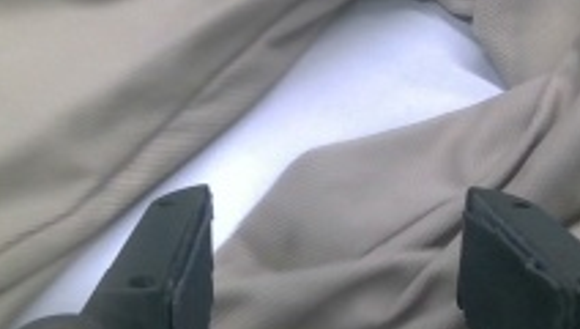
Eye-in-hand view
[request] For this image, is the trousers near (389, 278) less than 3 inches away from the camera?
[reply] No
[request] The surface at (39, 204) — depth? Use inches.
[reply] 6.2 inches
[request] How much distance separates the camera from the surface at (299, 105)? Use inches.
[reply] 7.5 inches
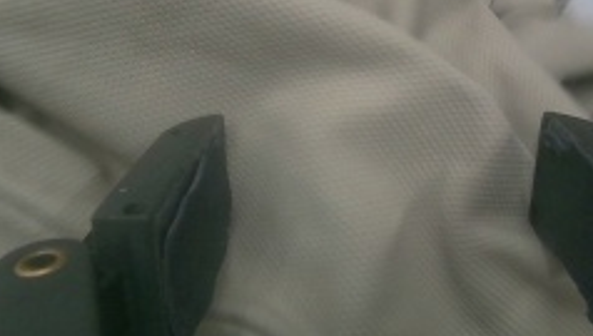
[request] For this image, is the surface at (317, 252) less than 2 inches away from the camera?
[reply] No
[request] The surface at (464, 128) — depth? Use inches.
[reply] 4.4 inches
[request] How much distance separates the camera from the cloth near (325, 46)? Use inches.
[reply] 4.5 inches
